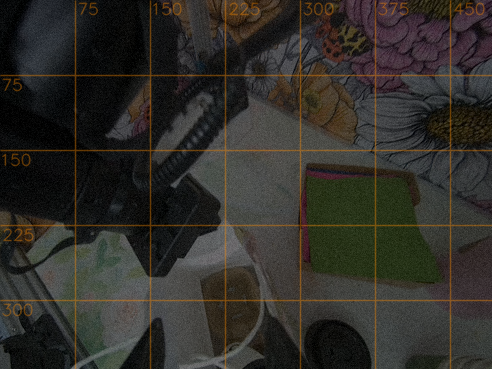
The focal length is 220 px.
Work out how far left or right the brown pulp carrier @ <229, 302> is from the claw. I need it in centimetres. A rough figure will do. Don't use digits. three centimetres to the right
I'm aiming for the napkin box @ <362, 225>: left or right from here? right
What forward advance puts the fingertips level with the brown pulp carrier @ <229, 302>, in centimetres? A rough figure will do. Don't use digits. twenty-four centimetres
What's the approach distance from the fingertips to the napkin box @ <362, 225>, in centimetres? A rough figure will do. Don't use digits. thirty centimetres
